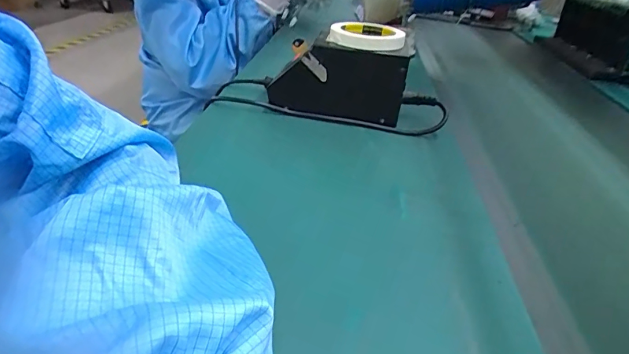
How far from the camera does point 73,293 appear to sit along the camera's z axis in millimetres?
211

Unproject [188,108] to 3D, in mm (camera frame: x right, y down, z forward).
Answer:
(-325, -176, 1104)

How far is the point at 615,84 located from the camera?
0.949 meters

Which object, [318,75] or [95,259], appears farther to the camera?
[318,75]

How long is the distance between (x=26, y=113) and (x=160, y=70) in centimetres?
89.0

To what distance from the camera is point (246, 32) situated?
3.315 feet

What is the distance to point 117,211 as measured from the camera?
0.777ft

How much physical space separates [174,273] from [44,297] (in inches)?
2.55

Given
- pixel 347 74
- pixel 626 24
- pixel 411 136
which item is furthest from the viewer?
pixel 626 24

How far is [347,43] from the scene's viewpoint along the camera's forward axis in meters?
0.562

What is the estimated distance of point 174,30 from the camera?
3.082ft

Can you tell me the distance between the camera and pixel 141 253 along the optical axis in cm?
23.9

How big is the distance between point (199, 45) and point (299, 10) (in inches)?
15.00

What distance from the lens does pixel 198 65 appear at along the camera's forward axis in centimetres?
94.5

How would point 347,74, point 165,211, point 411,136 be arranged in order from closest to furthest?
point 165,211
point 411,136
point 347,74

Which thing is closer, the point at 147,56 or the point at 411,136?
the point at 411,136

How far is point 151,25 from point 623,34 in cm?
99.5

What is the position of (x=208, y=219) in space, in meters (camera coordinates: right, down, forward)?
(-0.080, 0.032, 0.323)

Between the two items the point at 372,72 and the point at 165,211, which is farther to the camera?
the point at 372,72

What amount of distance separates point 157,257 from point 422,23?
1335mm

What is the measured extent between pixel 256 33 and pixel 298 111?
0.501 metres

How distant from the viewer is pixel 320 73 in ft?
1.919

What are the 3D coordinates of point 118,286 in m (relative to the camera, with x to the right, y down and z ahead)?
(-0.103, 0.057, 0.224)
